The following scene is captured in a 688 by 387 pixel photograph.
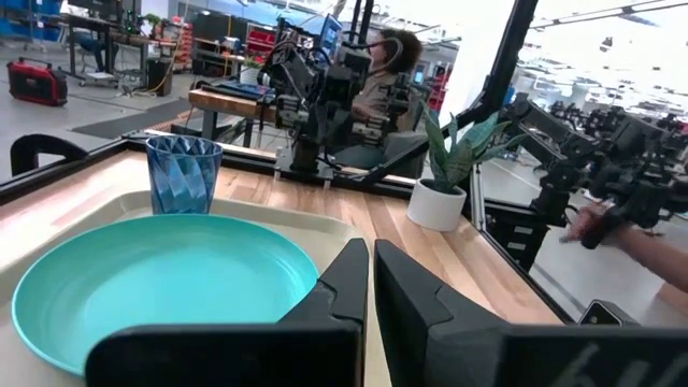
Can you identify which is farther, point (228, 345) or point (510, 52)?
point (510, 52)

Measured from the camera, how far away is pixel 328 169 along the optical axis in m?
0.78

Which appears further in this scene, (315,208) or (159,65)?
(159,65)

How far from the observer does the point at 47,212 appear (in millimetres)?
435

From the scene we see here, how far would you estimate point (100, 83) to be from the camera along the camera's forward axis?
4.57m

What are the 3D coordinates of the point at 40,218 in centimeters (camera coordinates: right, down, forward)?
(-37.1, 2.7, 41.7)

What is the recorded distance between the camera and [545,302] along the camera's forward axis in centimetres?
48.7

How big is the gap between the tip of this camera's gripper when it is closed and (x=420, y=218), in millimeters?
566

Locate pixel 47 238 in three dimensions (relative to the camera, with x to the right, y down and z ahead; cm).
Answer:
(-33.7, 4.7, 38.8)

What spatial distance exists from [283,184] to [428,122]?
309mm

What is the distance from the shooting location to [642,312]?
2.36m

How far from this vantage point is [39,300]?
0.28 meters

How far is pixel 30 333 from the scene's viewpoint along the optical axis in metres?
0.25

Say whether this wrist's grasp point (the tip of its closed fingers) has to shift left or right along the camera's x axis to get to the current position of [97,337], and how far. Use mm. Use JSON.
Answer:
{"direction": "left", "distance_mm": 214}

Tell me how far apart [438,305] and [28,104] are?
478.7cm

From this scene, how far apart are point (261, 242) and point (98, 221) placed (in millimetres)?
197

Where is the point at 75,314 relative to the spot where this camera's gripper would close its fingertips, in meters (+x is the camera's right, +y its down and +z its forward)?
(-0.246, 0.084, 0.190)

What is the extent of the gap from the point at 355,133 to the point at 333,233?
0.592 ft

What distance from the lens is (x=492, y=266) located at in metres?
0.56

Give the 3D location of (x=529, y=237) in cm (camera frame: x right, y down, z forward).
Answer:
(43.9, 9.8, 83.0)

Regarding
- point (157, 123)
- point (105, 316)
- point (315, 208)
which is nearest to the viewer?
point (105, 316)

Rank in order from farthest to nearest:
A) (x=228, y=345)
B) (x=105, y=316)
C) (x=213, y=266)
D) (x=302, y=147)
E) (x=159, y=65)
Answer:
(x=159, y=65), (x=302, y=147), (x=213, y=266), (x=105, y=316), (x=228, y=345)

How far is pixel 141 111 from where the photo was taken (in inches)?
161.24

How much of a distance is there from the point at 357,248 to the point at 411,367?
0.04 metres

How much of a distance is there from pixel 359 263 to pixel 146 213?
48.2cm

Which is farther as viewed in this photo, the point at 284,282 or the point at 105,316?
the point at 284,282

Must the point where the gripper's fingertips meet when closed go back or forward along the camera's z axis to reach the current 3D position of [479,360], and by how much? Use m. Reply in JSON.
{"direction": "back", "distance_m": 0.069}
